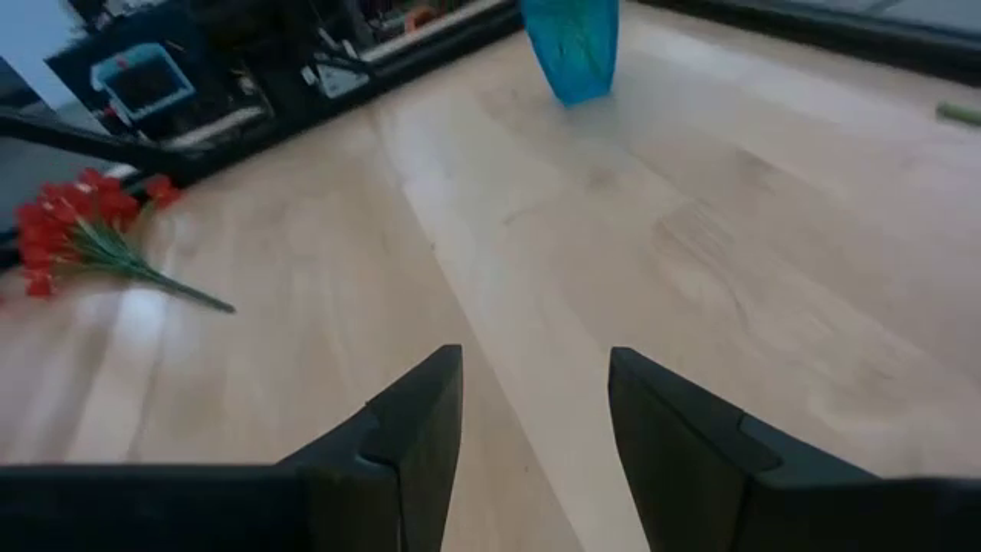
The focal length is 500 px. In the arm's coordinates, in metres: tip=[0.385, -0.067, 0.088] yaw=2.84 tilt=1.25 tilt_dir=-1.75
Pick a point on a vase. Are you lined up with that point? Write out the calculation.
Vase: at (572, 45)
Going straight down, the gripper lands at: (617, 532)
Error right in the image ≈ 0.038 m (measured in the arm's xy plane; from this camera angle, the point appears left of the landing spot)
Error up in the image ≈ 0.307 m
Image right, in the arm's axes = (cos(yaw), sin(yaw)) = (cos(2.84), sin(2.84)) = (-0.955, 0.297)
Image up, in the arm's axes = (-sin(yaw), cos(yaw)) = (-0.297, -0.955)
Move = error right × image right + error up × image up = 0.038 × (-0.955, 0.297) + 0.307 × (-0.297, -0.955) = (-0.127, -0.282) m
Target = tip + move = (0.385, -0.067) + (-0.127, -0.282) = (0.258, -0.349) m
Length of the move = √((-0.127)² + (-0.282)²) = 0.309 m
Lined up (within 0.02 m)? 0.309 ≥ 0.02, so no
